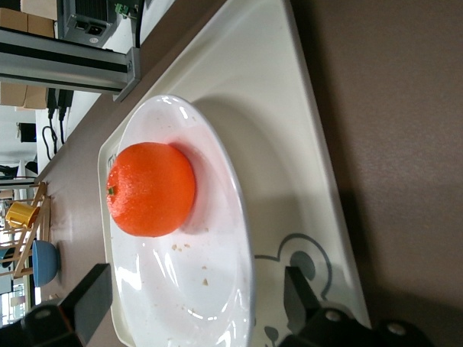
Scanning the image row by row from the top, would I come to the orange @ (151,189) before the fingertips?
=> Yes
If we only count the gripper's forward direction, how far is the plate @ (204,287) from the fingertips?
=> 2.4 in
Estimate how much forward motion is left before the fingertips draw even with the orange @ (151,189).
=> 1.9 in
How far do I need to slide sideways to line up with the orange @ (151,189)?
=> 1.5 in to the left
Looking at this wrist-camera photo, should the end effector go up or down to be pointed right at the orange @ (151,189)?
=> Up
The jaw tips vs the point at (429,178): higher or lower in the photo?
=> Lower
